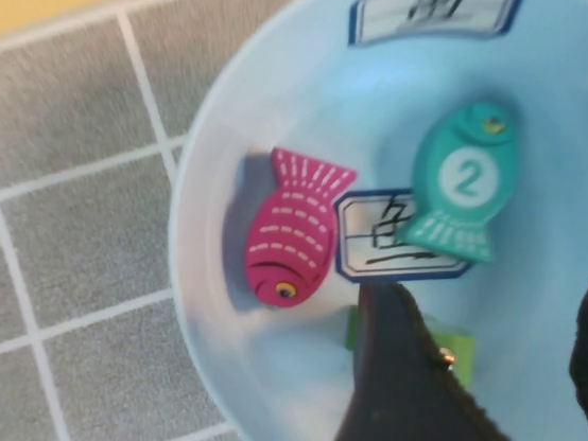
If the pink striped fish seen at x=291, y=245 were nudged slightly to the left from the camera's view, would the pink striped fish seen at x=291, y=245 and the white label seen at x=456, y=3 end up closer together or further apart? further apart
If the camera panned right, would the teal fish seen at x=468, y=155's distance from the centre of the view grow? no
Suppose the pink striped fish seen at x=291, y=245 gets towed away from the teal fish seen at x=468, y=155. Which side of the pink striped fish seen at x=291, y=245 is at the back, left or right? right
